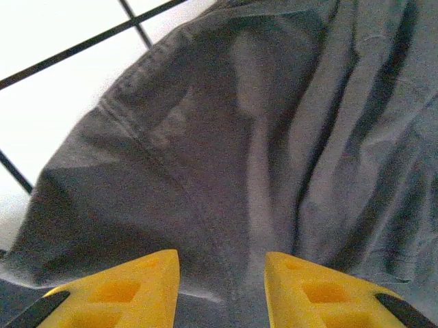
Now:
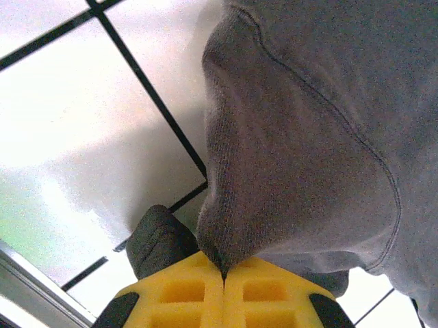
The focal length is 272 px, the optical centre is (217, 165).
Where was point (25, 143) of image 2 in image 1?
out of view
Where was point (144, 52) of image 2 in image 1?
out of view
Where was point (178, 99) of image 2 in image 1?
out of view
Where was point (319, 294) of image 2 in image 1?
on the gripper
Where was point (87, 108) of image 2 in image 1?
out of view
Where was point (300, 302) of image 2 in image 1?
on the gripper
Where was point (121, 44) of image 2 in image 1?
out of view
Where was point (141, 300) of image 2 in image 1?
on the gripper
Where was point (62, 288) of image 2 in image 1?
out of view
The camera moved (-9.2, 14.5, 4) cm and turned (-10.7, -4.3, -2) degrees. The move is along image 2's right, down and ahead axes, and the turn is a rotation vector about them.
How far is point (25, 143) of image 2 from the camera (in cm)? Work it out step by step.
Same point in image 1: out of view, so can't triangulate
Depth ≈ 11.9 cm
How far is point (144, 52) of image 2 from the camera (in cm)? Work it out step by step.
Same point in image 1: out of view, so can't triangulate
Depth ≈ 12.7 cm
